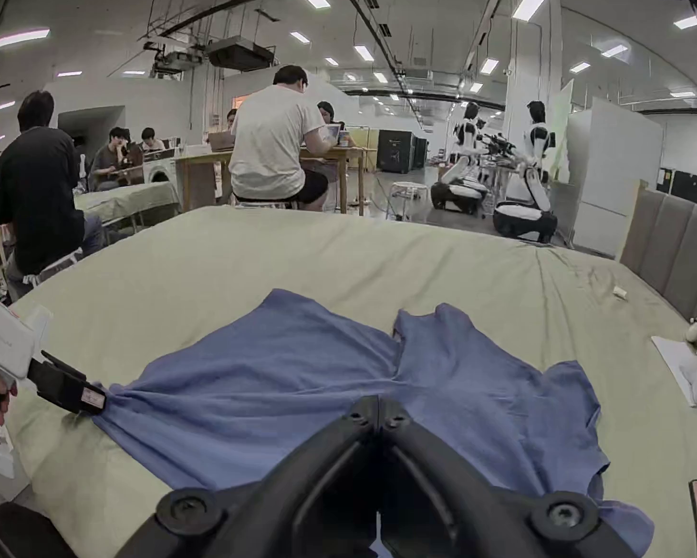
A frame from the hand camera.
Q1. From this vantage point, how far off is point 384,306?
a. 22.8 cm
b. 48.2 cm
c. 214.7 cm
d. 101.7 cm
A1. b

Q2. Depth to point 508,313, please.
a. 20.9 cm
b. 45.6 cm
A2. b

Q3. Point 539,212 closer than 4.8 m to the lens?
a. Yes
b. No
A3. a

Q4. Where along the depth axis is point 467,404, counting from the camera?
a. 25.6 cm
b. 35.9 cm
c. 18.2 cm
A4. a

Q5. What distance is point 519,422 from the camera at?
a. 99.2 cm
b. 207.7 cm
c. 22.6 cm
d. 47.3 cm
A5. c

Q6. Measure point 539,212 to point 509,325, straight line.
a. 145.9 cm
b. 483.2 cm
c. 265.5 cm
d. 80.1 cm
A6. c

